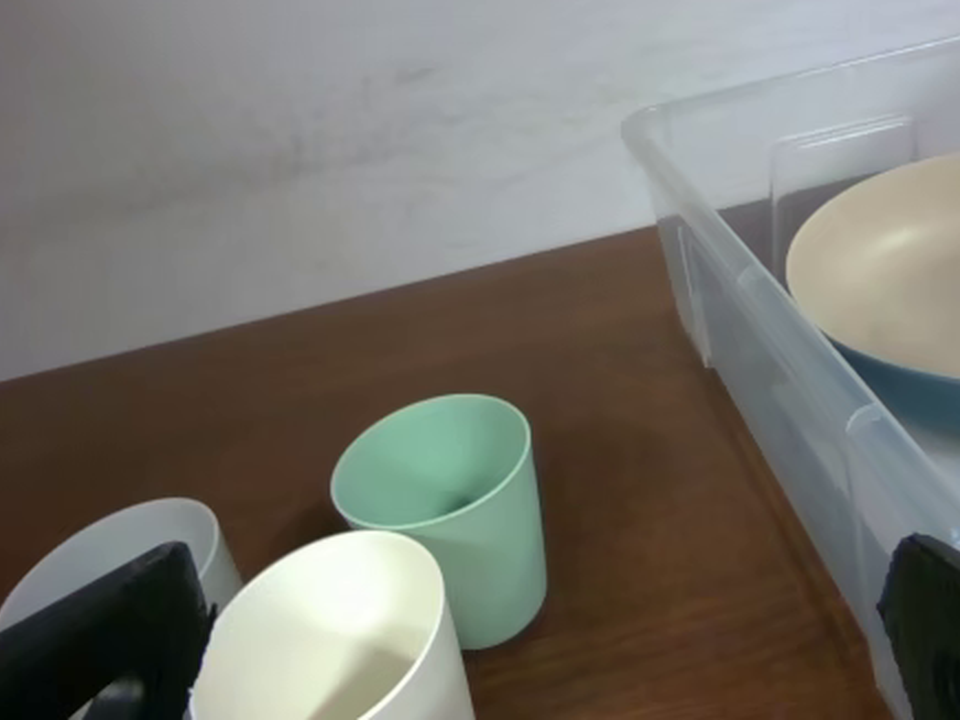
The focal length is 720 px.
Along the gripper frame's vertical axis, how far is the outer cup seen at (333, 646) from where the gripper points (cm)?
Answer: down 14.3cm
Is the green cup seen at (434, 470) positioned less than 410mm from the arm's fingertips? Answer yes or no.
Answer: yes
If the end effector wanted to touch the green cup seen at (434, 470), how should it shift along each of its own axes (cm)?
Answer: left 5.2cm; down 12.6cm; forward 18.8cm
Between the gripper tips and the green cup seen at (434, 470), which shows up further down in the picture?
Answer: the gripper tips
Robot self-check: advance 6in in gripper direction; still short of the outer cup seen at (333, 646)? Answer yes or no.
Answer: no
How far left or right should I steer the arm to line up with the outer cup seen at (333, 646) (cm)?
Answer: left 7.7cm
